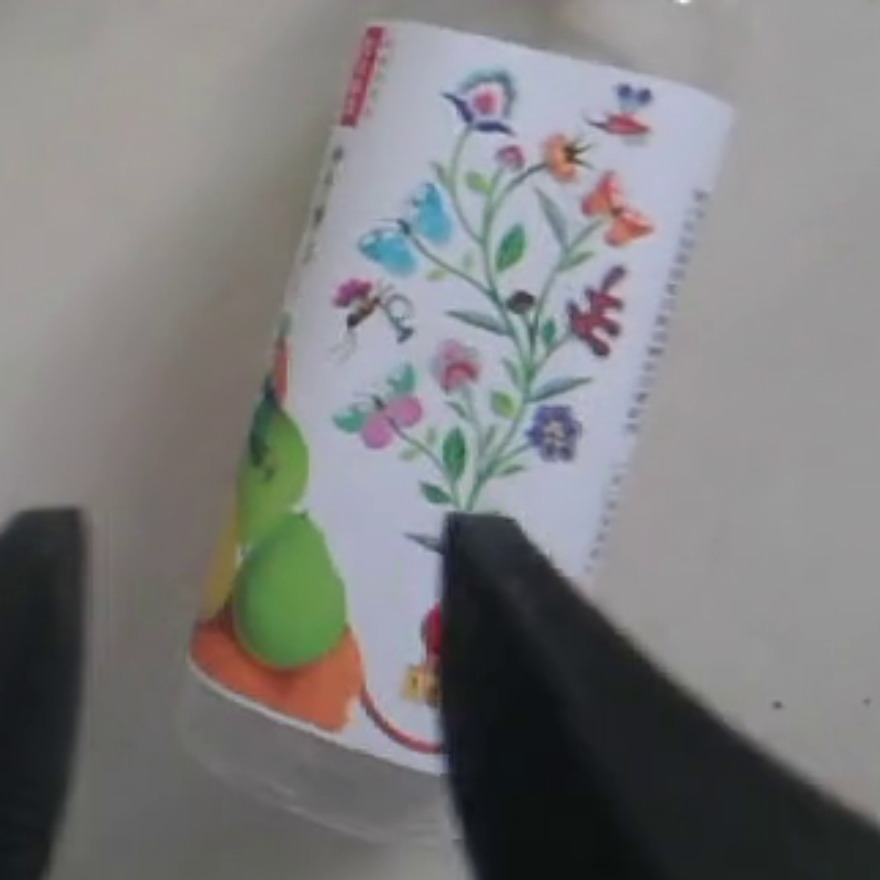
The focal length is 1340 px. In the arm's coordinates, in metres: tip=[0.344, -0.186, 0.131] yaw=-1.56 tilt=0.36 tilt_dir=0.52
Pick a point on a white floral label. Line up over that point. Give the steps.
White floral label: pixel (512, 203)
Spot straight below the gripper: (373, 432)
Error right in the image ≈ 0.020 m
Error up in the image ≈ 0.036 m
Image right, in the arm's axes = (cos(yaw), sin(yaw)) = (cos(-1.56), sin(-1.56)) = (0.011, -1.000)
Image up, in the arm's axes = (-sin(yaw), cos(yaw)) = (1.000, 0.011)
Move = error right × image right + error up × image up = 0.020 × (0.011, -1.000) + 0.036 × (1.000, 0.011) = (0.036, -0.020) m
Target = tip + move = (0.344, -0.186) + (0.036, -0.020) = (0.380, -0.206) m
Distance to move = √(0.036² + (-0.020)²) = 0.041 m
Lined up before moving (within 0.02 m)? 0.041 ≥ 0.02, so no
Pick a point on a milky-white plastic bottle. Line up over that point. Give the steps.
Milky-white plastic bottle: pixel (547, 53)
Spot straight below the gripper: (373, 432)
Error right in the image ≈ 0.026 m
Error up in the image ≈ 0.059 m
Image right, in the arm's axes = (cos(yaw), sin(yaw)) = (cos(-1.56), sin(-1.56)) = (0.011, -1.000)
Image up, in the arm's axes = (-sin(yaw), cos(yaw)) = (1.000, 0.011)
Move = error right × image right + error up × image up = 0.026 × (0.011, -1.000) + 0.059 × (1.000, 0.011) = (0.059, -0.025) m
Target = tip + move = (0.344, -0.186) + (0.059, -0.025) = (0.403, -0.211) m
Distance to move = √(0.059² + (-0.025)²) = 0.064 m
Lined up before moving (within 0.02 m)? 0.064 ≥ 0.02, so no
